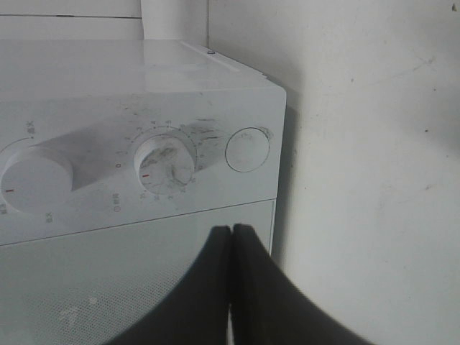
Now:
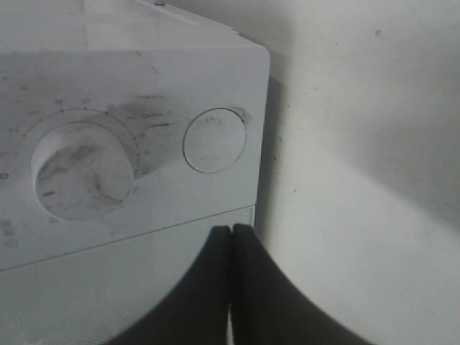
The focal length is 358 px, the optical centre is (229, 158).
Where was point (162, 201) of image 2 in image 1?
[210, 190]
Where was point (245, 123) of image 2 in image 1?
[268, 138]
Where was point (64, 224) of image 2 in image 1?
[148, 200]
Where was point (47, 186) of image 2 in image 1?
[145, 171]
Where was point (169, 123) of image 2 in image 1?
[217, 137]
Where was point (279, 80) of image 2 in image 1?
[295, 108]
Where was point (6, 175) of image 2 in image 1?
[119, 165]
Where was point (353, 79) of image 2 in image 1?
[338, 110]
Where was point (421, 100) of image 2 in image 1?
[373, 123]
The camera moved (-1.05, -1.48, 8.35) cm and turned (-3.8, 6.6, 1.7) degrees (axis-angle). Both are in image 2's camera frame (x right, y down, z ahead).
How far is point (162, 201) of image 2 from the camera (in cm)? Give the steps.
In image 1: (210, 190)
Lens distortion: small
Corrected for the turn = (210, 190) rotated by (3.8, -6.6, -1.7) degrees = (169, 168)
Disparity in y = 168 - 201 = -33 px
Pixels from centre = 168 - 158 = 10 px
Depth = (focal length * move down - pixels from centre * move ahead) / disparity = (358 * (-1.48) - 10 * 8.35) / (-33) = (-529.84 - 83.5) / (-33) = -613.34 / (-33) = 18.6 cm
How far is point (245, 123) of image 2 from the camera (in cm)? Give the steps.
In image 1: (268, 138)
Lens distortion: small
Corrected for the turn = (268, 138) rotated by (3.8, -6.6, -1.7) degrees = (226, 114)
Disparity in x = 226 - 245 = -19 px
Pixels from centre = 226 - 229 = -3 px
Depth = (focal length * move right - pixels from centre * move ahead) / disparity = (358 * (-1.05) - (-3) * 8.35) / (-19) = (-375.9 - (-25.05)) / (-19) = -350.85 / (-19) = 18.5 cm
